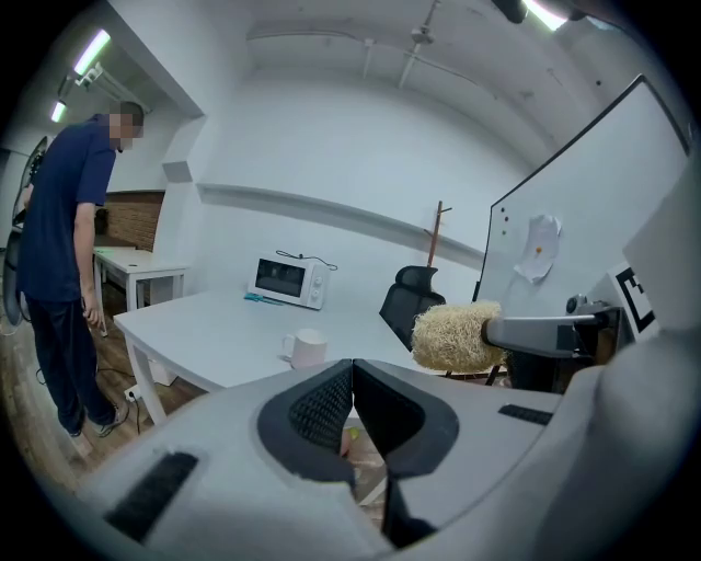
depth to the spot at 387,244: 134.8 cm
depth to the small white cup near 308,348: 36.2 cm
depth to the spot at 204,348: 32.1 cm
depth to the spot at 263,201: 123.5 cm
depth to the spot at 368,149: 112.9 cm
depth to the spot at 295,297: 85.8 cm
